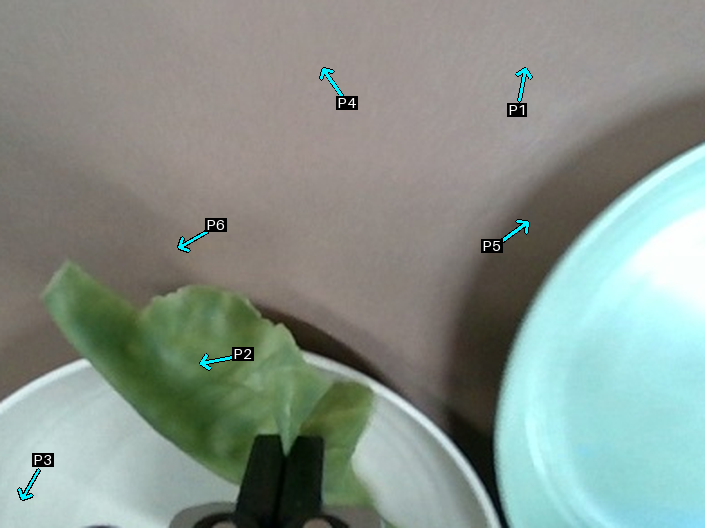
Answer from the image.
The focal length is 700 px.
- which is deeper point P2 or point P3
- Point P3
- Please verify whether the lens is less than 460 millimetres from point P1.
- Yes
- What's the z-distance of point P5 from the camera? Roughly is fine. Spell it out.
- Two hundred thirty millimetres
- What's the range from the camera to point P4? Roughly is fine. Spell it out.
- Two hundred eleven millimetres
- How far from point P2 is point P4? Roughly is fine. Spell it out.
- Ninety-eight millimetres
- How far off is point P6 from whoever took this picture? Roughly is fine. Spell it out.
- Two hundred twenty-four millimetres
